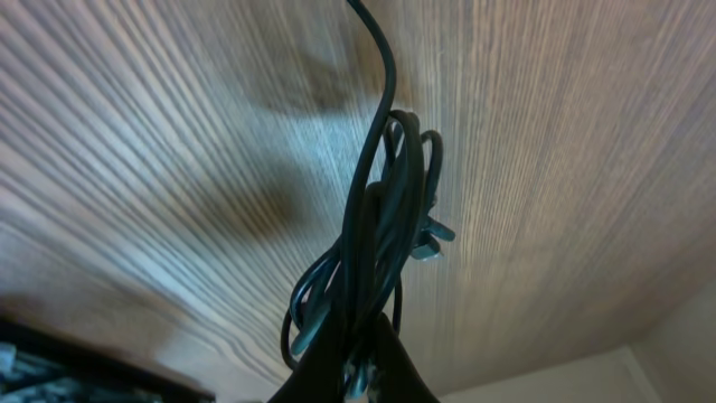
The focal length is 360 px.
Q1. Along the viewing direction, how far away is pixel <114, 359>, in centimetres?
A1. 34.9 cm

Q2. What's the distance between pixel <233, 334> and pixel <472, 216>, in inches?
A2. 10.0 in

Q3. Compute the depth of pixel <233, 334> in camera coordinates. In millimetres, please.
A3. 355 mm

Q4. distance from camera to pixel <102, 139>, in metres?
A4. 0.172 m

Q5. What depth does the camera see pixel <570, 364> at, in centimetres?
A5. 77.2 cm

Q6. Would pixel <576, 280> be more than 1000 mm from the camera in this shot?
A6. No

